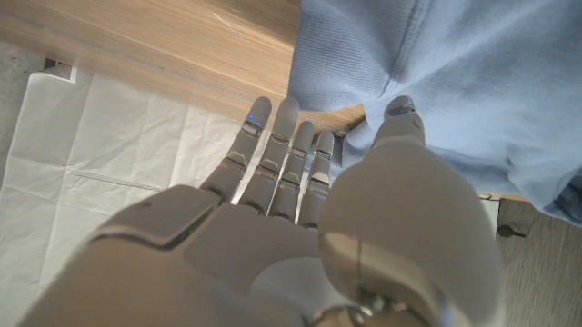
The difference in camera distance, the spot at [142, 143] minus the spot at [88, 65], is 4 in.
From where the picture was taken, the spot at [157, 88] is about 20 in away.
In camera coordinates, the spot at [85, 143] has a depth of 22 in.
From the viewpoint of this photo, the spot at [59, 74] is 21 in away.
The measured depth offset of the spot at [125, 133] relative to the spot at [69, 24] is 11 in.
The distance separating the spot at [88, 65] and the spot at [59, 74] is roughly 5 in.
